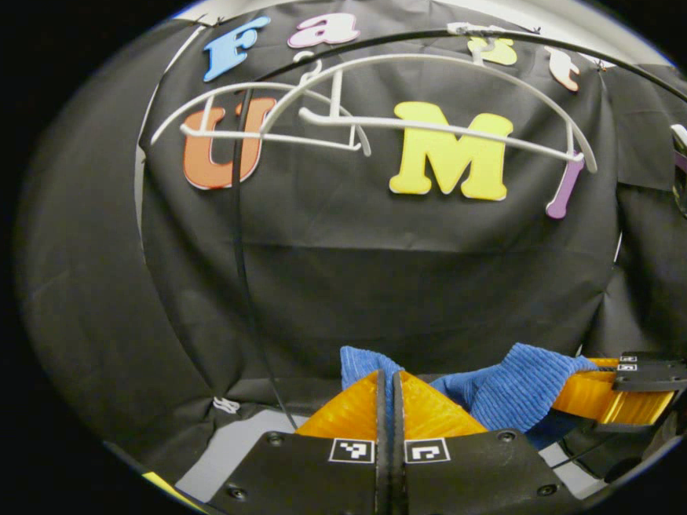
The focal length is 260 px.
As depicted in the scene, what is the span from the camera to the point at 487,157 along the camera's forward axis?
0.519 meters

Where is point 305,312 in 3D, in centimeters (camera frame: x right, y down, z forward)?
(-11.8, 18.0, 72.1)

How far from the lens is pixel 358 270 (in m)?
0.659

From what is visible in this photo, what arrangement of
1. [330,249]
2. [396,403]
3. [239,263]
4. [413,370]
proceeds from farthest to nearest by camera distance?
[413,370] → [330,249] → [239,263] → [396,403]

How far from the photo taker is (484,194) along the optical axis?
559mm

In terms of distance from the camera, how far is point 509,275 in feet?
2.125

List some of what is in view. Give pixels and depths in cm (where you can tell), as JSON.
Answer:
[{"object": "thin black pole", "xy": [239, 250], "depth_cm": 48.9}, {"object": "blue ribbed cloth", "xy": [518, 388]}]

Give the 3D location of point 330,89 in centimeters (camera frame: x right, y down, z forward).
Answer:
(-6.3, -50.0, 52.3)

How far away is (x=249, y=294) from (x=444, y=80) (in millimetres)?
783

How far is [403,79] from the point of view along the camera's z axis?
0.491m

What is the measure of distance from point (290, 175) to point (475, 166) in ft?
1.542

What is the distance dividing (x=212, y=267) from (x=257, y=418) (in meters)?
0.773

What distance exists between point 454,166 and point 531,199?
267 millimetres

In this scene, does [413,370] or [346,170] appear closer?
[346,170]

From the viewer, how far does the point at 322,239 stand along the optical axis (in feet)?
2.100

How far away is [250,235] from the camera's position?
2.131 feet

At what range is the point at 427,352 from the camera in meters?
0.772
